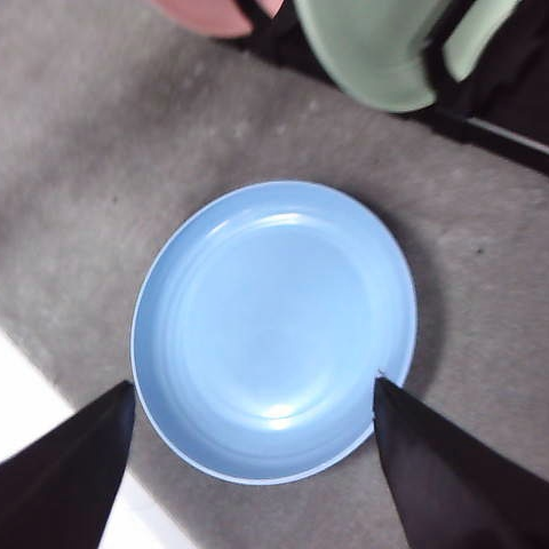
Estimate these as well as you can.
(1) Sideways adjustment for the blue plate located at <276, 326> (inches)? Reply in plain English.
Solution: Laterally, the blue plate located at <276, 326> lies away from the gripper tips by 0.6 in right.
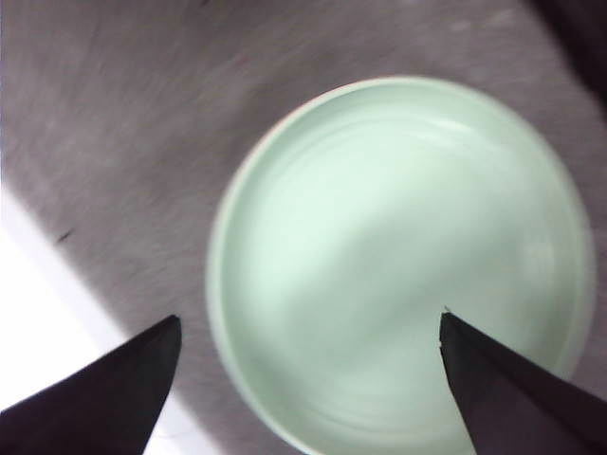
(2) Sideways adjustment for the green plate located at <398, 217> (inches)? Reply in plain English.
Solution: Laterally, the green plate located at <398, 217> lies away from the gripper tips by 2.0 in right.
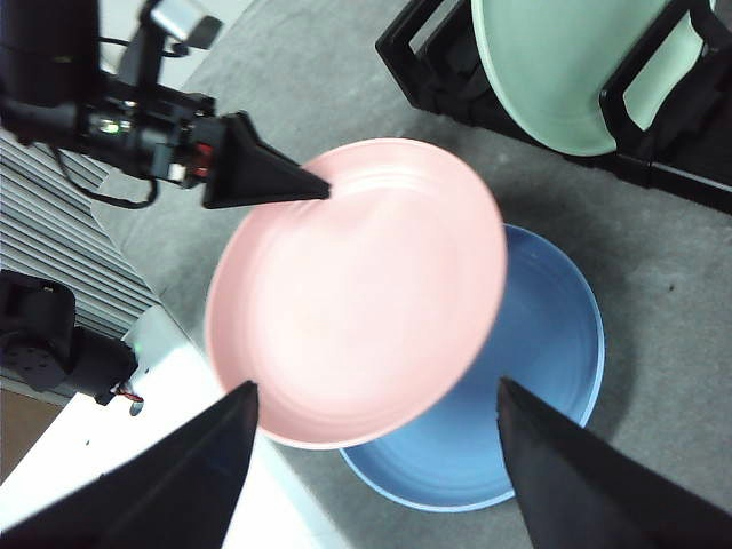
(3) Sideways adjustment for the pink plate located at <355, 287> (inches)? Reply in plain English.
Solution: Laterally, the pink plate located at <355, 287> lies away from the gripper tips by 0.5 in left.
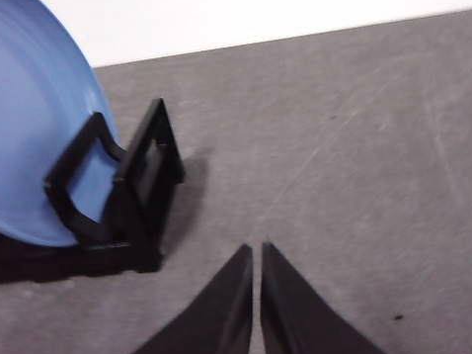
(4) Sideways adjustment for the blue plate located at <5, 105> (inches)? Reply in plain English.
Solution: Laterally, the blue plate located at <5, 105> lies away from the gripper tips by 7.0 in left.
